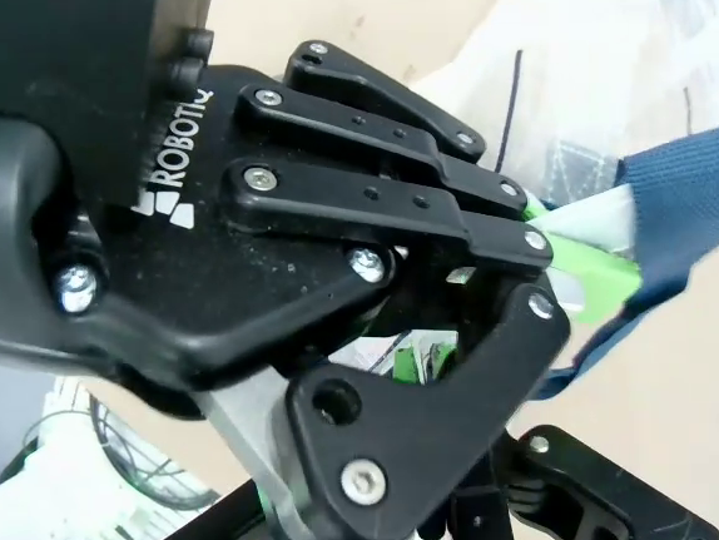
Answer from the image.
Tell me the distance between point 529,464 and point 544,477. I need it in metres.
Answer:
0.005 m
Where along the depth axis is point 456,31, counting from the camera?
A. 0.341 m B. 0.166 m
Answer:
A.
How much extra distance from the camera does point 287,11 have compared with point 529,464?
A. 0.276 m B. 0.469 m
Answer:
A.
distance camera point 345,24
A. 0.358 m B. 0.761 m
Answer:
A.
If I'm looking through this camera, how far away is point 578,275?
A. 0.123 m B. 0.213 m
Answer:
A.
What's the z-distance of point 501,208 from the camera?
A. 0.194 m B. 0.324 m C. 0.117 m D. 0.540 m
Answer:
C.
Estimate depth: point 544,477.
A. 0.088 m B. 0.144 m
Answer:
A.
